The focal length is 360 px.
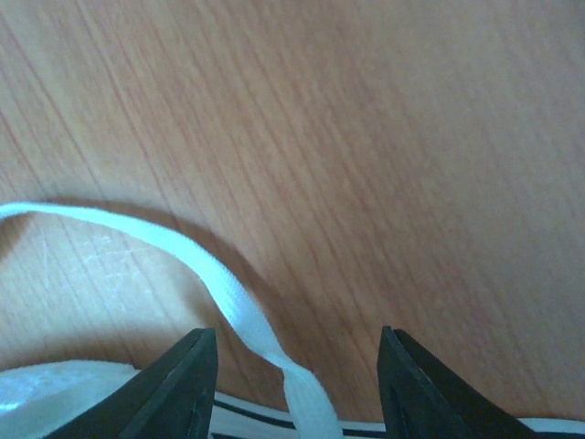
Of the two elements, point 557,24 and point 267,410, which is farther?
point 267,410

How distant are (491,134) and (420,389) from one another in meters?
0.075

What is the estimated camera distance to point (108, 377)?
11.4 centimetres

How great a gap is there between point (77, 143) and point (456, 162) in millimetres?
120

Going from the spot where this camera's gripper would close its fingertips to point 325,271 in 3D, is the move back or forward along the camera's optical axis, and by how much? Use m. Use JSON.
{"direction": "forward", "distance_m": 0.018}

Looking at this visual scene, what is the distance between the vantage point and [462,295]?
0.360ft

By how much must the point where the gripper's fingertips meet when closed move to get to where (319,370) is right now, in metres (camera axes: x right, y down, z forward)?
(0.008, 0.016, 0.021)

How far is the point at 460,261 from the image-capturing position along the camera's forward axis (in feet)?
0.356

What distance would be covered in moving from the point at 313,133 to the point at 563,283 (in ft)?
0.288

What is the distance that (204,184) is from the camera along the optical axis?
4.48 inches

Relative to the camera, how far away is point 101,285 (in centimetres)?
12.1

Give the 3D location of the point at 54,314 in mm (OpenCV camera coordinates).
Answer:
(-84, 33, 124)

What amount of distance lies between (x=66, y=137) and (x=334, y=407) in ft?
0.411

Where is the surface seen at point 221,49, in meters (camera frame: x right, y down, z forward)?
(-0.022, -0.052, 0.109)

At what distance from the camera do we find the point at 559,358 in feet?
0.357

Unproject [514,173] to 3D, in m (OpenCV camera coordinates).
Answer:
(0.065, -0.013, 0.104)

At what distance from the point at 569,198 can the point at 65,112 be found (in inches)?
6.23

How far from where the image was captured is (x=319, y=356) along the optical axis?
11.6cm

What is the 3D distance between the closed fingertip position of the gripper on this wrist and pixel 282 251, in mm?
30

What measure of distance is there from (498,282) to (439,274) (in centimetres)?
1.8

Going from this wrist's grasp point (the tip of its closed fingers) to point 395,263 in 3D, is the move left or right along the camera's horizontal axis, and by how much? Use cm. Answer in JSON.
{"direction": "right", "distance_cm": 3.1}

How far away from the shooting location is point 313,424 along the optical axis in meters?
0.116

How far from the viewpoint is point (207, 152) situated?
0.113m
